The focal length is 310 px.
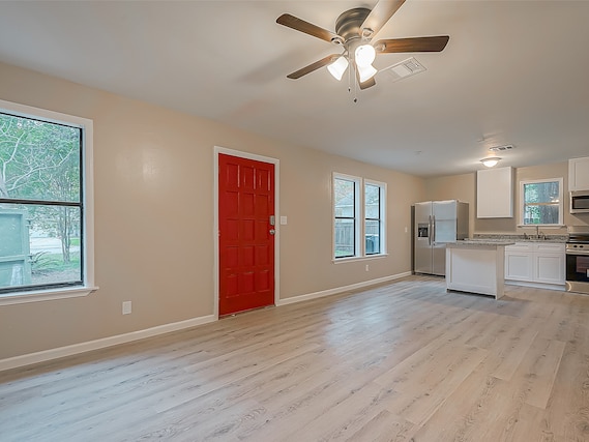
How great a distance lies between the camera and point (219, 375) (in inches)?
96.2

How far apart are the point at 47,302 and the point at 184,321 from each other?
1.32 meters

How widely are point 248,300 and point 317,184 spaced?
2.19m

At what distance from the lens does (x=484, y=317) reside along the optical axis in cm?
396

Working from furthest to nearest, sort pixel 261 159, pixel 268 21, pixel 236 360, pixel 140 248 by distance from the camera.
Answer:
pixel 261 159 → pixel 140 248 → pixel 236 360 → pixel 268 21

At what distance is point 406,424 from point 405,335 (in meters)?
1.56

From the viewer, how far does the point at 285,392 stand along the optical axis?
2.18 metres

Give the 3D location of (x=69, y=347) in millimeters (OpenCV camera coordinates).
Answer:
(-2020, 1137, 2807)

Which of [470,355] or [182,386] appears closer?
[182,386]

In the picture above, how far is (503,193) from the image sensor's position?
6.55 meters

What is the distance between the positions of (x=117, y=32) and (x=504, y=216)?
7.32m

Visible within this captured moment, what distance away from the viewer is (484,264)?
5.00 m

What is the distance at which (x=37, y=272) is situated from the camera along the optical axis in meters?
2.78

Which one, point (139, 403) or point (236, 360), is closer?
point (139, 403)

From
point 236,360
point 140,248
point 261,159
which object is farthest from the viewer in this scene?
point 261,159

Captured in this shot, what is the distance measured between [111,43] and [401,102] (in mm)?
2646

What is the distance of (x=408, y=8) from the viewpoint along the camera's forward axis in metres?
1.88

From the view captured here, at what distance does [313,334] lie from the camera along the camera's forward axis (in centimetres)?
333

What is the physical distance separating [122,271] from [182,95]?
1.87m

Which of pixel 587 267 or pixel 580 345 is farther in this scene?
pixel 587 267

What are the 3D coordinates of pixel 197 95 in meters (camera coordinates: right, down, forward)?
(-0.98, -1.26, 3.12)

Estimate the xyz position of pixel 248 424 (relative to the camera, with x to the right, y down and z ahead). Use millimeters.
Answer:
(-269, 1207, 1837)

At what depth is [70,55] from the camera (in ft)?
7.90
